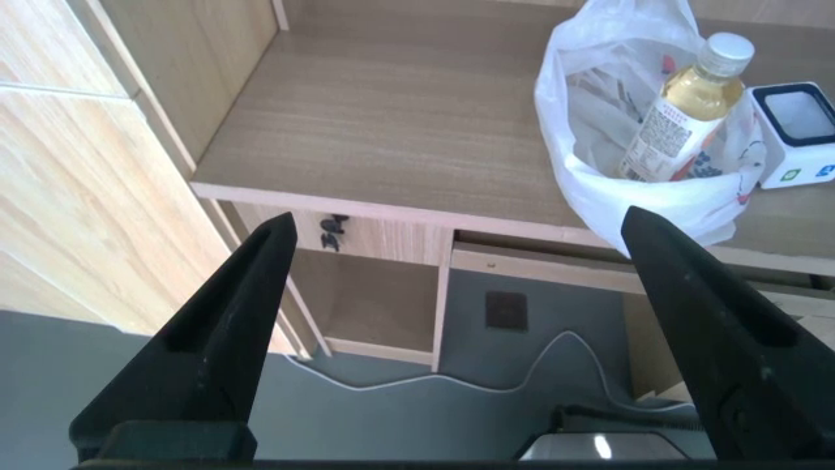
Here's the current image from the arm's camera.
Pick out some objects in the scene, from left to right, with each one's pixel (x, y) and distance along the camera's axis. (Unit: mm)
1. wooden cabinet: [108, 109], 427 mm
2. black drawer handle ornament: [332, 227], 524 mm
3. white plastic bag: [606, 65], 584 mm
4. white box: [797, 120], 485 mm

